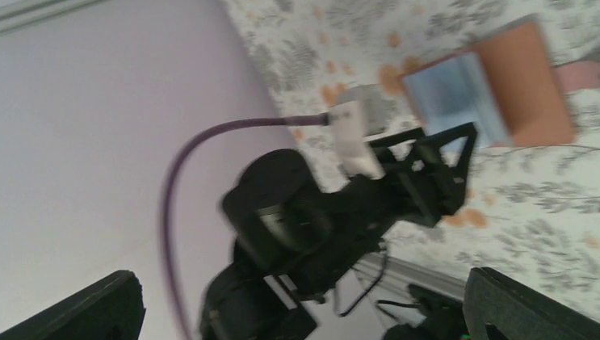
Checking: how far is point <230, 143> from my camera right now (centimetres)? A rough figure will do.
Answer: 73 centimetres.
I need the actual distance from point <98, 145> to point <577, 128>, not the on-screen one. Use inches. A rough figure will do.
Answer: 27 inches.
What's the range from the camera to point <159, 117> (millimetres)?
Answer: 674 millimetres.
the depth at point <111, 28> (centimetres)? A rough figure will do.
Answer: 64 centimetres.
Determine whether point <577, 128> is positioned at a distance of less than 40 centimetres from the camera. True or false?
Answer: True.
